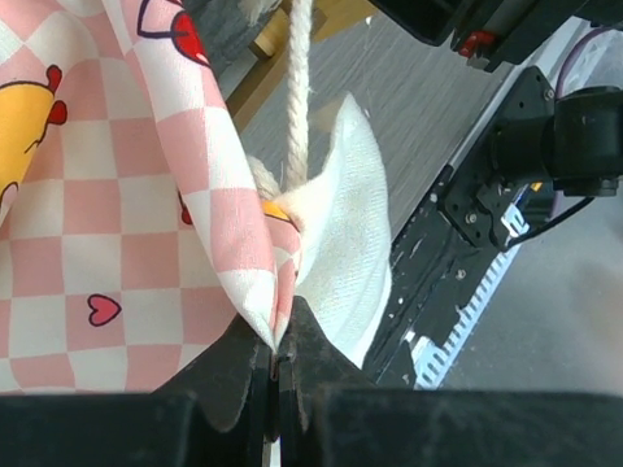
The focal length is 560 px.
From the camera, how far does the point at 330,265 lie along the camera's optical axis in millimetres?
161

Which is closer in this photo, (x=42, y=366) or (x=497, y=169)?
(x=42, y=366)

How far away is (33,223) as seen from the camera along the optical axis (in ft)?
0.55

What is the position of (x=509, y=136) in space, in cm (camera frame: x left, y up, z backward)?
(-18.7, 9.2, -54.1)

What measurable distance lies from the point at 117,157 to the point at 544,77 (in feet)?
1.80

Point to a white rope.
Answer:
(297, 57)

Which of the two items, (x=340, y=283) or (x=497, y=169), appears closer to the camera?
(x=340, y=283)

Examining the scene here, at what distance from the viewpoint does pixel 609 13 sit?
0.534ft

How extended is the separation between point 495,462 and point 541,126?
53.3 cm

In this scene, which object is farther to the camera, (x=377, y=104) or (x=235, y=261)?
(x=377, y=104)

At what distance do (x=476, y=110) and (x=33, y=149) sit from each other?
18.71 inches

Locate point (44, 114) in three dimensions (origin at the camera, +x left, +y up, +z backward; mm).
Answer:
(82, 36, -167)

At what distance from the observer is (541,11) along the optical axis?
15.9 centimetres

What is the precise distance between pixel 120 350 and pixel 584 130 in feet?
1.37

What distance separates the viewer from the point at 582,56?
643 mm

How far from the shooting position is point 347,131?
16.6 cm

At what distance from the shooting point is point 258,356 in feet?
0.31

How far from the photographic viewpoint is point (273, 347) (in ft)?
0.32
